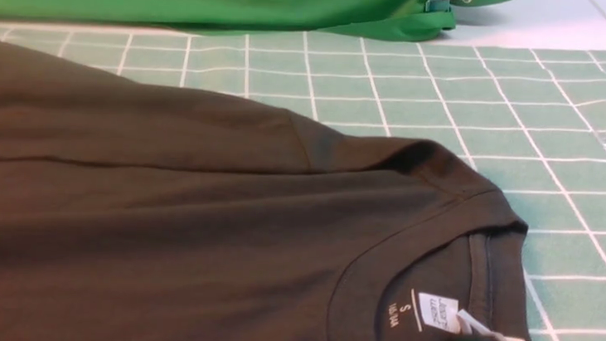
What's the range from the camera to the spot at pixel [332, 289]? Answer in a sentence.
Relative to the camera, the spot at pixel [332, 289] sits at a depth of 14.3 inches.
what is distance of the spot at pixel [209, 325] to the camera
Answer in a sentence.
The spot at pixel [209, 325] appears at a camera distance of 13.3 inches.
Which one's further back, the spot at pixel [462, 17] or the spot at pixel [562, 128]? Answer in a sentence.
Checking the spot at pixel [462, 17] against the spot at pixel [562, 128], the farther from the camera turns out to be the spot at pixel [462, 17].
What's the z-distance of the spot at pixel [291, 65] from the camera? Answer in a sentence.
In this image, the depth of the spot at pixel [291, 65] is roughly 23.6 inches.
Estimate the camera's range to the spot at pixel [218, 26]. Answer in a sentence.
Seen from the camera, the spot at pixel [218, 26] lies at a depth of 25.8 inches.
